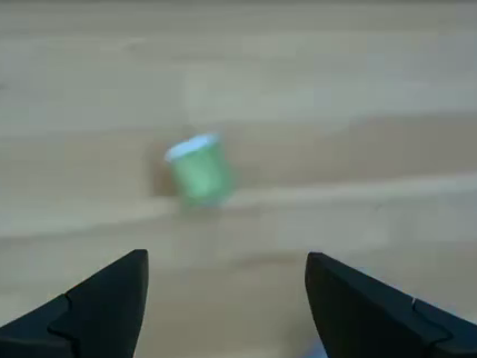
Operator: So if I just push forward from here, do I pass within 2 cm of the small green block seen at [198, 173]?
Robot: Yes
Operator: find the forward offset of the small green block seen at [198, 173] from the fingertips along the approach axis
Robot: 96 mm
